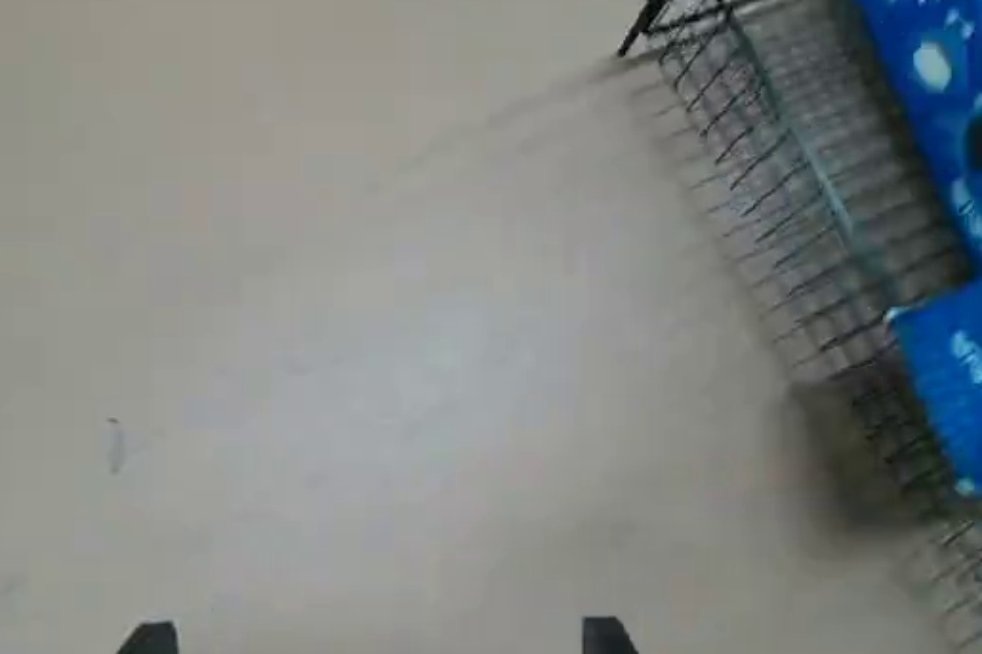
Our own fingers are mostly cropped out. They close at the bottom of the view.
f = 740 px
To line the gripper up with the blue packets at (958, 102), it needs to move 22.8 cm right.
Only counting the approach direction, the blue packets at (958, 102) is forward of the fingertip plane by 16.8 cm.
